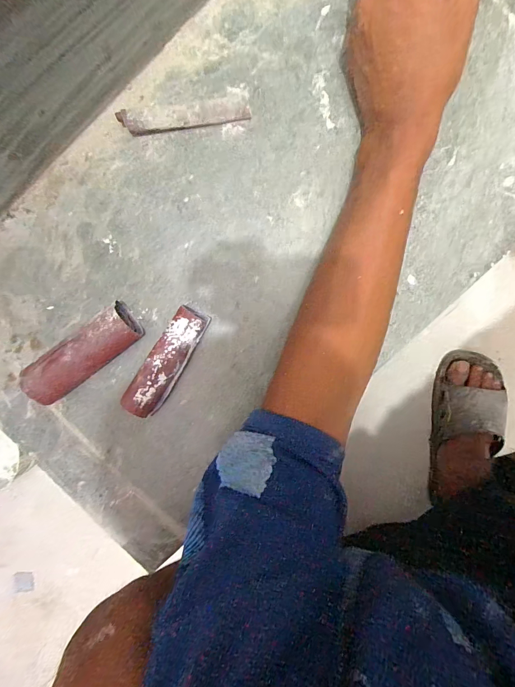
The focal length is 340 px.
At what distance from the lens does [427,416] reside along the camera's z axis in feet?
1.882

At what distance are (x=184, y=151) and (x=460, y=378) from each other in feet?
1.656

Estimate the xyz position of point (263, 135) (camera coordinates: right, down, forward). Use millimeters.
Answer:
(5, -171, 279)

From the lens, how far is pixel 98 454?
1.016 feet

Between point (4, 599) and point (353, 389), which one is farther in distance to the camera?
point (4, 599)

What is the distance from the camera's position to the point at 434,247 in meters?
0.285

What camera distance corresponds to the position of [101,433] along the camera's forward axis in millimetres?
307

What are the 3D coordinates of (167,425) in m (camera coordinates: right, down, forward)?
(-0.080, 0.073, 0.302)

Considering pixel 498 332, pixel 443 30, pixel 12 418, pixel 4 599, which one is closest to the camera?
pixel 443 30

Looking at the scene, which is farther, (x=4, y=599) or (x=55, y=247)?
(x=4, y=599)

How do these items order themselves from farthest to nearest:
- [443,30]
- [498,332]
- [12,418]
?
[498,332] > [12,418] > [443,30]

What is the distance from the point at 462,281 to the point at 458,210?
59mm

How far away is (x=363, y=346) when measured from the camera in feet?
0.775

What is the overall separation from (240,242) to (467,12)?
205mm

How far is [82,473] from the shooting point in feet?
1.023

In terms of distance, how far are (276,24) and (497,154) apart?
0.209 m

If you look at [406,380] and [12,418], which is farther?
[406,380]

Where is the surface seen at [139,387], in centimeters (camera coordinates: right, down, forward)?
(-9.9, 3.7, 28.4)

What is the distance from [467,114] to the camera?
0.276 meters

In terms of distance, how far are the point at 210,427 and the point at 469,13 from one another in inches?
13.55

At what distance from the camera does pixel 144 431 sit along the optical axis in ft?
0.986

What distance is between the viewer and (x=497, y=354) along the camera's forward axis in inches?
21.83

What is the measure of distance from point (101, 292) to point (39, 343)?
75 millimetres
